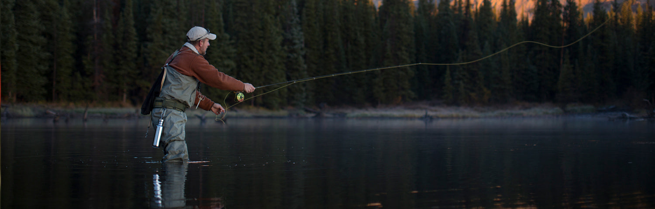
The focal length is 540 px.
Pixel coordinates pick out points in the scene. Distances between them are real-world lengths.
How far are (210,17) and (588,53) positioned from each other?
46.4 m

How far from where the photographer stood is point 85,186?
6078 mm

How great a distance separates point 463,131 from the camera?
2138cm

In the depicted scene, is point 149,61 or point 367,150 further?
point 149,61

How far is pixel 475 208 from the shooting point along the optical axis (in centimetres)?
496

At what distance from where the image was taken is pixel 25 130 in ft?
64.0

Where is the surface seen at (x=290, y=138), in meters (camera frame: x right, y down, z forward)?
(-1.15, 1.03, 16.64)

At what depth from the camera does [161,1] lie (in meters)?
50.8

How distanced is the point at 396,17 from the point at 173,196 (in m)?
66.3

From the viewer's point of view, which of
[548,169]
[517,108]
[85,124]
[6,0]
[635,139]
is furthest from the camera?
[517,108]

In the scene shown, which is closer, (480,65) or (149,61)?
(149,61)

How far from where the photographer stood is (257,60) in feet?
186

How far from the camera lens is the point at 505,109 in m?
65.5

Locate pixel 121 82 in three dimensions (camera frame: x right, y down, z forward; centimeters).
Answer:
(-1886, -200, 4969)

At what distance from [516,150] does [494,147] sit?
36.9 inches

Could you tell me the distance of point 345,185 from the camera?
6430mm

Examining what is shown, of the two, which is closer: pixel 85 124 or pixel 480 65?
pixel 85 124

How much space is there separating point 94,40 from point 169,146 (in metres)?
45.6

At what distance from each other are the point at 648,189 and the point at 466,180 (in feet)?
6.58

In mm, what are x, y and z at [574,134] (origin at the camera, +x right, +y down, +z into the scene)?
(8888, 1067, 19484)

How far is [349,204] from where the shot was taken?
5180 millimetres

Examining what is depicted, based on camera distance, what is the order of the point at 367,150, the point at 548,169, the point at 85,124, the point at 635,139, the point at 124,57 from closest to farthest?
the point at 548,169 < the point at 367,150 < the point at 635,139 < the point at 85,124 < the point at 124,57

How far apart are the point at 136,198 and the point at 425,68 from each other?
71.6 meters
